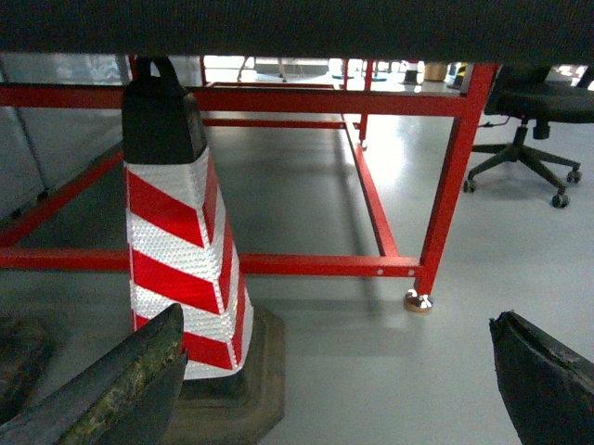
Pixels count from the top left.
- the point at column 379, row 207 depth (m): 1.17
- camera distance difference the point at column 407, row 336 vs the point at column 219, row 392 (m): 0.20
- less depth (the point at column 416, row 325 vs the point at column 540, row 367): point at column 540, row 367
